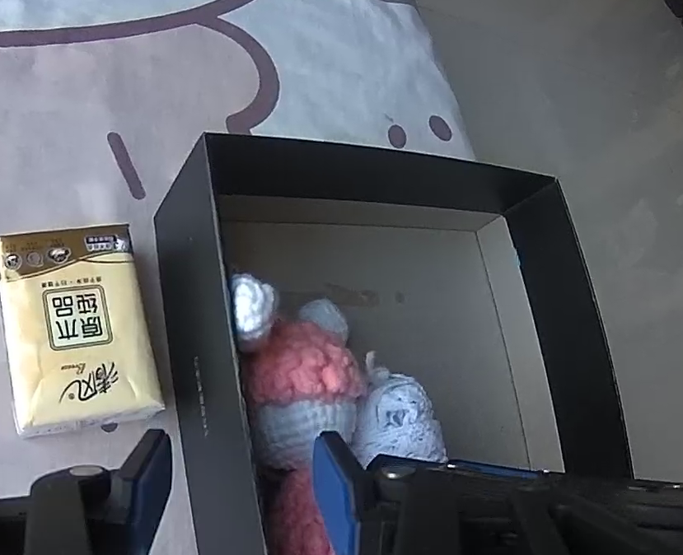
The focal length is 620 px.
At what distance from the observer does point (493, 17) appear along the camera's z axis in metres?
0.871

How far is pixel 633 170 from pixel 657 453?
45.7 cm

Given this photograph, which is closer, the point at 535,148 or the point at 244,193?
the point at 244,193

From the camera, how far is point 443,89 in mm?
426

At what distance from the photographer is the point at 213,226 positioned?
0.201m

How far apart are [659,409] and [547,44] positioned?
1.940 feet

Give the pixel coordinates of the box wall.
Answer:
(221, 361)

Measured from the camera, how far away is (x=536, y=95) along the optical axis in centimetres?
84.2

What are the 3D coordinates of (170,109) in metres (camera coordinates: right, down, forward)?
(-0.084, -0.085, 0.294)

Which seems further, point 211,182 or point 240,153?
point 240,153

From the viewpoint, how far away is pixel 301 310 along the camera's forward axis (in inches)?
10.94

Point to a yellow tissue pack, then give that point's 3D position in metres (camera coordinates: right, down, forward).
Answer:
(78,328), at (-0.094, 0.018, 0.207)

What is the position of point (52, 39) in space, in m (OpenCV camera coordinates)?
(-0.144, -0.125, 0.274)

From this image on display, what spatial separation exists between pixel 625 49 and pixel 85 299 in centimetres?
126.7

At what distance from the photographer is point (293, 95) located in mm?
340

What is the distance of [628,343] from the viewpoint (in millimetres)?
745

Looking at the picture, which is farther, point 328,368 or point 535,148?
point 535,148

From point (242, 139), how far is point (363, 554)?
0.159 meters

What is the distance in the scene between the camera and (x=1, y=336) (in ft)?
0.701
